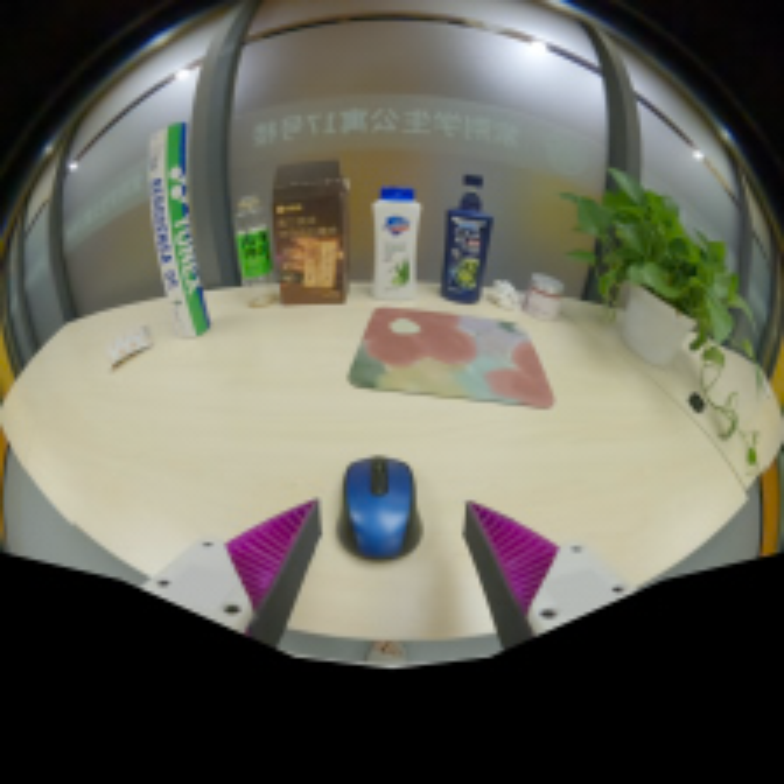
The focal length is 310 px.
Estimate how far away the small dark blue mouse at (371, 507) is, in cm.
21.3
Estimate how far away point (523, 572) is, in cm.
8.6
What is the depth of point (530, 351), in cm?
42.2
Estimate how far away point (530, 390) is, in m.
0.354
